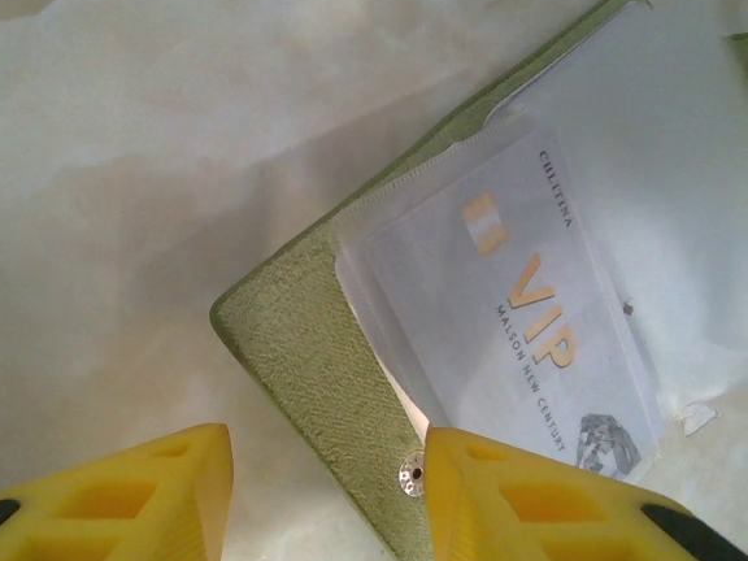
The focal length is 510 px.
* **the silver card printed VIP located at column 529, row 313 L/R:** right
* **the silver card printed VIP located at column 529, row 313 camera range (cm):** 12
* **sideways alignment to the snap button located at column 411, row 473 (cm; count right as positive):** 2
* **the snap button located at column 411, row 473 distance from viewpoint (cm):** 12
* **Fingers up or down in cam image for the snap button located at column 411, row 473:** down
